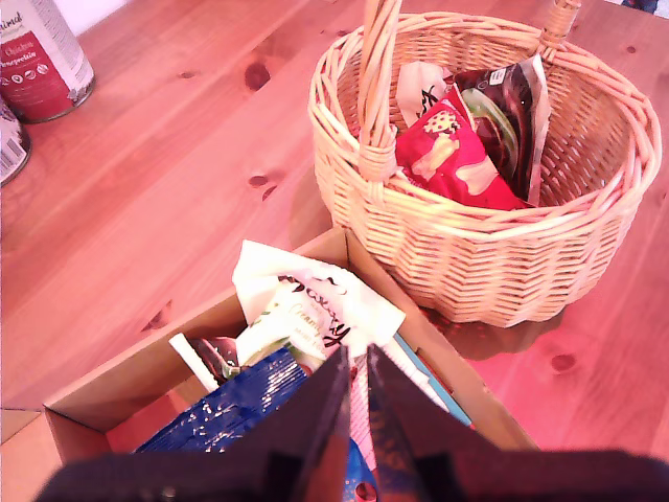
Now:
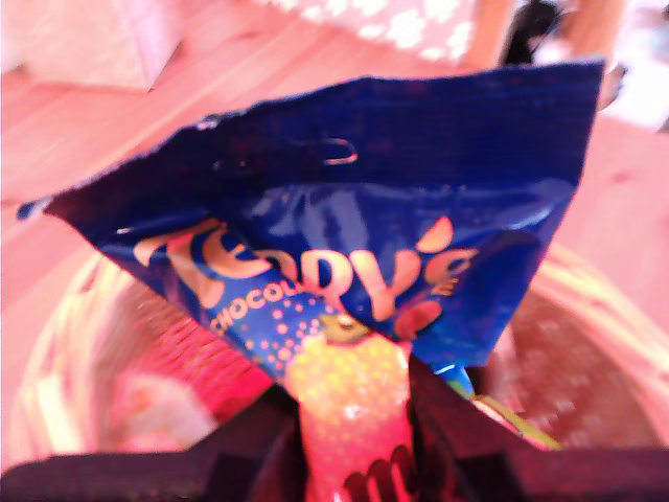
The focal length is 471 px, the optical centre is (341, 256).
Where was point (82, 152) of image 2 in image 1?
[231, 40]
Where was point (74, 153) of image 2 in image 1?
[226, 41]
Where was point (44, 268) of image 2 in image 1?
[227, 113]
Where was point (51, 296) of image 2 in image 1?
[237, 129]
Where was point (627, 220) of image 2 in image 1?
[633, 77]
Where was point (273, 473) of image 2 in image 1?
on the gripper
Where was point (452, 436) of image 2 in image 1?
on the gripper
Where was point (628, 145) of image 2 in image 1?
[638, 29]
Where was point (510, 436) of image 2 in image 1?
on the gripper
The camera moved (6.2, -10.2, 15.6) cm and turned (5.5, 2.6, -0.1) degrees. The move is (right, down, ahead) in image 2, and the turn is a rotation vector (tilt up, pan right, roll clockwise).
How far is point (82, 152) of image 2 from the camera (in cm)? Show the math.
In image 1: (231, 40)
Lens distortion: small
Corrected for the turn = (231, 40) rotated by (-5.5, -2.6, 0.1) degrees = (213, 90)
Disparity in x = 213 − 82 = 131 px
Pixels from centre = 213 − 341 = -128 px
Depth = (focal length × move right − pixels from centre × move ahead) ÷ disparity = (471 × 6.2 − (-128) × 15.6) ÷ 131 = (2920.2 − (-1996.8)) ÷ 131 = 4917 ÷ 131 = 37.5 cm
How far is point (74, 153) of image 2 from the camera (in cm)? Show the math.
In image 1: (226, 41)
Lens distortion: small
Corrected for the turn = (226, 41) rotated by (-5.5, -2.6, 0.1) degrees = (208, 91)
Disparity in x = 208 − 74 = 134 px
Pixels from centre = 208 − 341 = -133 px
Depth = (focal length × move right − pixels from centre × move ahead) ÷ disparity = (471 × 6.2 − (-133) × 15.6) ÷ 134 = (2920.2 − (-2074.8)) ÷ 134 = 4995 ÷ 134 = 37.3 cm
